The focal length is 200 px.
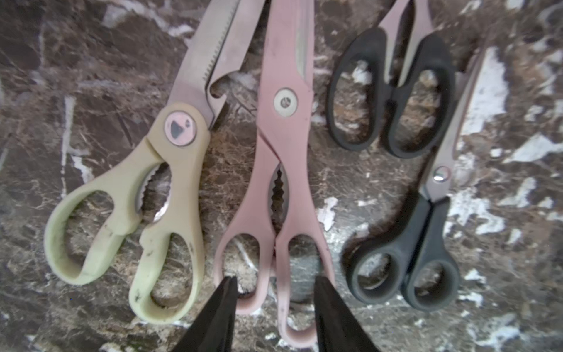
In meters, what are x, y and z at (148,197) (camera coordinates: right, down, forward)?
(-0.072, 0.012, 0.112)

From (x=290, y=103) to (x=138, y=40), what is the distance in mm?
79

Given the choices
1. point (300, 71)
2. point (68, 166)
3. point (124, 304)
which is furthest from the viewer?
point (124, 304)

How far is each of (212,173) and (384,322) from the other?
14.0 cm

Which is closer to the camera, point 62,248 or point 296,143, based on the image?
point 296,143

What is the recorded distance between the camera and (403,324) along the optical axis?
0.417 feet

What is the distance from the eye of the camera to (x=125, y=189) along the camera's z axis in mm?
99

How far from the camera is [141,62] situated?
0.096m

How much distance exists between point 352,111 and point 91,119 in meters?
0.135

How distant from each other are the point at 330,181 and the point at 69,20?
0.148 meters

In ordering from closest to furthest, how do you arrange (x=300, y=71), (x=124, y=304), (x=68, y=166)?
(x=300, y=71) < (x=68, y=166) < (x=124, y=304)

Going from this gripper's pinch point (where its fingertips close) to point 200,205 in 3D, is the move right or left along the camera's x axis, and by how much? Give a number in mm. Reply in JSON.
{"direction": "left", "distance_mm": 42}

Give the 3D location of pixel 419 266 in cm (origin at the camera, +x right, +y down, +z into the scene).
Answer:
(8.0, 4.7, 10.9)

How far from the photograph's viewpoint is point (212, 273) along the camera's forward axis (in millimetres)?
122

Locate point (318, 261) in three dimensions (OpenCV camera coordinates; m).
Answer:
(0.026, 0.049, 0.118)

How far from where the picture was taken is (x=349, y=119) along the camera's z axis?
10.0 centimetres

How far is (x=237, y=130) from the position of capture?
0.102 m

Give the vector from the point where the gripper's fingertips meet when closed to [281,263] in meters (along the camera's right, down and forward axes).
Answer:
(0.003, -0.007, 0.008)

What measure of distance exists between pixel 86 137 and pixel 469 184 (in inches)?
8.14

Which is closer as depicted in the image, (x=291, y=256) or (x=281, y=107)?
(x=281, y=107)

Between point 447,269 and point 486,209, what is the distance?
0.123 ft

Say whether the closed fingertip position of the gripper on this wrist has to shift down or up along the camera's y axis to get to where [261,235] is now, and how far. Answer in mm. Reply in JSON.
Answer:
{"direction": "up", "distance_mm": 21}

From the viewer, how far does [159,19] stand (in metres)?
0.092

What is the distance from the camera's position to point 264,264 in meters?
0.106

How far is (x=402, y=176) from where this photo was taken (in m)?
0.106

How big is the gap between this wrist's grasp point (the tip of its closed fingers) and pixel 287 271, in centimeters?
1.1
